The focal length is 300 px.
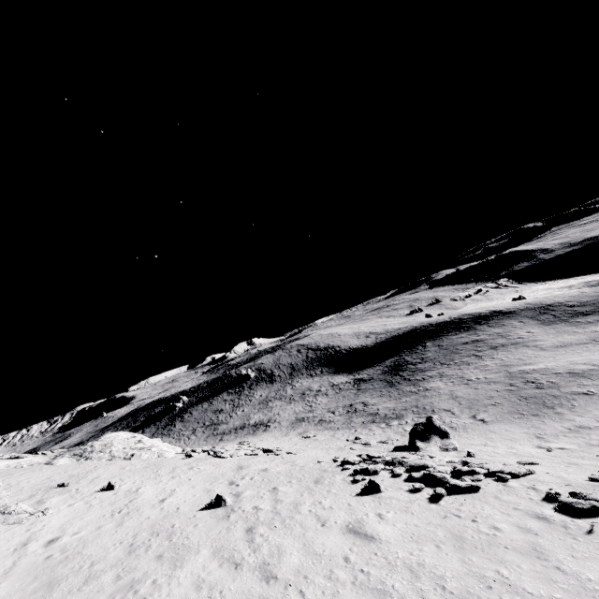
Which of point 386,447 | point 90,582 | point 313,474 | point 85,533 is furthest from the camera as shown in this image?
point 386,447

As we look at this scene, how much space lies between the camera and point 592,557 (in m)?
7.34

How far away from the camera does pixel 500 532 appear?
29.1 ft

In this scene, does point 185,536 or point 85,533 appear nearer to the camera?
point 185,536

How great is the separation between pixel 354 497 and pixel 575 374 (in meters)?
29.2

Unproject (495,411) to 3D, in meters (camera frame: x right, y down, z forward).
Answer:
(17.80, 10.15, 27.19)

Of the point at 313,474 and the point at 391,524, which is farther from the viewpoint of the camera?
the point at 313,474

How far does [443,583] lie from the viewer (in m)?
7.18

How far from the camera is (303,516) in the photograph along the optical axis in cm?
1130

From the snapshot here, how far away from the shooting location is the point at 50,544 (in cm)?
1109

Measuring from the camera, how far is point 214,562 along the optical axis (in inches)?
354

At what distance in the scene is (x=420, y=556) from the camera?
8.19m

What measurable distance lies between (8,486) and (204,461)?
37.6ft

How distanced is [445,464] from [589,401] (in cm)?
1736

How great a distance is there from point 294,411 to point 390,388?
20.4 meters

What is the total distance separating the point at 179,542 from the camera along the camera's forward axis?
10.4 meters

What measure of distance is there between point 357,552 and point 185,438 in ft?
227

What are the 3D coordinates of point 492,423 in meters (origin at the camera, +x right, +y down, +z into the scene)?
(16.32, 10.47, 25.30)

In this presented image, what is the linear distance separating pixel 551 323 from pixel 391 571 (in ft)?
200

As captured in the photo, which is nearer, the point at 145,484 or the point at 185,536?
the point at 185,536

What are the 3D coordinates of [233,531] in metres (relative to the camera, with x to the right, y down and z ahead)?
(-2.35, 8.24, 10.65)

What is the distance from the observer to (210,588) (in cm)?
798

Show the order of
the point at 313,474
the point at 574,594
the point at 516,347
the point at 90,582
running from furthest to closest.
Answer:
the point at 516,347 → the point at 313,474 → the point at 90,582 → the point at 574,594
